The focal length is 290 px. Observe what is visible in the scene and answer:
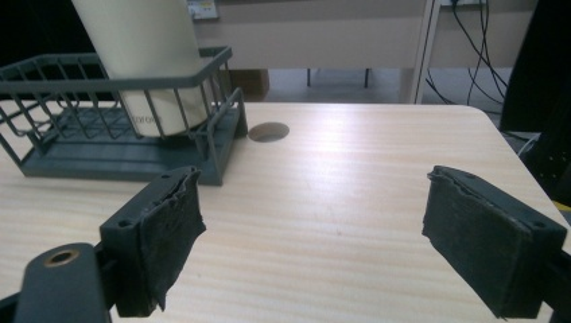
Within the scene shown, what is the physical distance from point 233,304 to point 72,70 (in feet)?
3.800

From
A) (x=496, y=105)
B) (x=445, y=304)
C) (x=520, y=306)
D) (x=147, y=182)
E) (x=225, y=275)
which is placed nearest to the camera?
(x=520, y=306)

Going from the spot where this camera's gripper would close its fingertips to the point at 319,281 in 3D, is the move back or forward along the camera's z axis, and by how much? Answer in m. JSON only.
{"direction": "forward", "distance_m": 0.074}

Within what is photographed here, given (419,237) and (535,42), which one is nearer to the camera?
(419,237)

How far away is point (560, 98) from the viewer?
3.455ft

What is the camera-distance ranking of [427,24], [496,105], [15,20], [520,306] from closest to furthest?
[520,306], [15,20], [427,24], [496,105]

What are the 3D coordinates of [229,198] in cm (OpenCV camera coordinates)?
(-4.9, 3.3, 26.0)

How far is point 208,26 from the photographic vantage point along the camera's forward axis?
1529 millimetres

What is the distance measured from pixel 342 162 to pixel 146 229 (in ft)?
0.809

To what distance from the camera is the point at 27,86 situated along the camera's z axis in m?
0.250

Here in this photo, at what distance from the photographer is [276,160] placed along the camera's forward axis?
30.3 centimetres

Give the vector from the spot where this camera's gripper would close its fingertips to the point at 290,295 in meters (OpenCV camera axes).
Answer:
(-0.006, 0.076, 0.068)

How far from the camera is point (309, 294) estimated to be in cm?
18.0

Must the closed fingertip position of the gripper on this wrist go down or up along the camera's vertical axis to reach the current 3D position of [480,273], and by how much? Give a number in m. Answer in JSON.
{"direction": "down", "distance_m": 0.023}

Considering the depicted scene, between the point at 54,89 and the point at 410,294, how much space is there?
0.315 meters

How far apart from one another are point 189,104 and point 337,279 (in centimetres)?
18.5

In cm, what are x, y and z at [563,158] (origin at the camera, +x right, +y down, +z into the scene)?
(107.0, -1.2, 111.8)

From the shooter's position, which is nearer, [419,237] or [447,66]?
[419,237]

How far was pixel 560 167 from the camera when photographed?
3.741 feet

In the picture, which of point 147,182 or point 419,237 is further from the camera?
point 147,182

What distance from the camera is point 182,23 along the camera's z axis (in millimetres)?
235

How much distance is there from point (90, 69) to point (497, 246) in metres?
1.259

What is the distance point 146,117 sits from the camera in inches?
9.94

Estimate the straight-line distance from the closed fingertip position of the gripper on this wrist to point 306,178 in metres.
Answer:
0.164

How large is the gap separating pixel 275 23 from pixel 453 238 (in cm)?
154.8

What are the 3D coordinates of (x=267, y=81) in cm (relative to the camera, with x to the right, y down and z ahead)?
(-13.0, -59.0, 216.3)

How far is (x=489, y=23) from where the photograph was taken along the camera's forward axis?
1226mm
